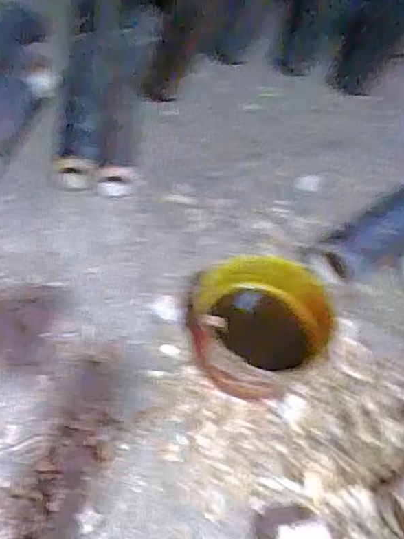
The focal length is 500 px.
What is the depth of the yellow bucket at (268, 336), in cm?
59.3
